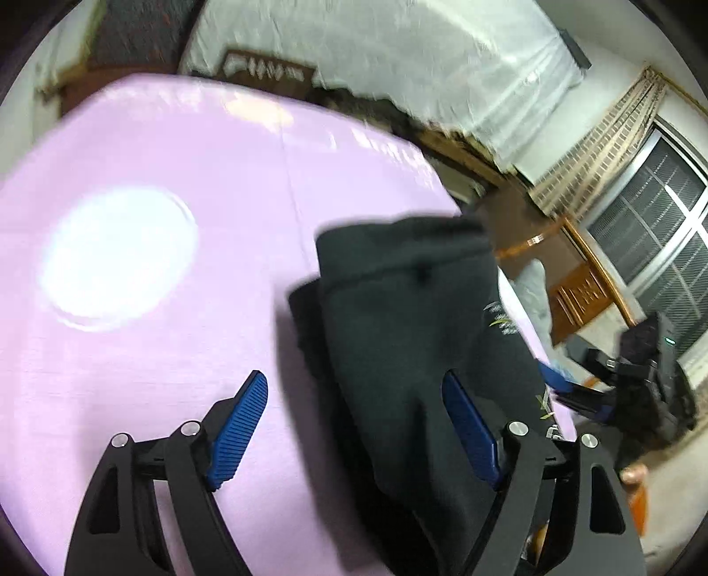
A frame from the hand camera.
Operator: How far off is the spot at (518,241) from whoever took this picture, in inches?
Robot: Approximately 53.3 inches.
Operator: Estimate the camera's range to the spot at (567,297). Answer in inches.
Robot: That's 28.7 inches.
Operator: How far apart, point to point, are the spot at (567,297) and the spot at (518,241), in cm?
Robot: Around 74.2 centimetres, point to point.
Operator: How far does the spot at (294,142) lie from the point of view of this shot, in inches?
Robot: That's 15.6 inches.
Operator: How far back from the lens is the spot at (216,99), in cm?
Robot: 37.9 centimetres or so.
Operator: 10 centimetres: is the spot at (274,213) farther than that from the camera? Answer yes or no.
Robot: Yes
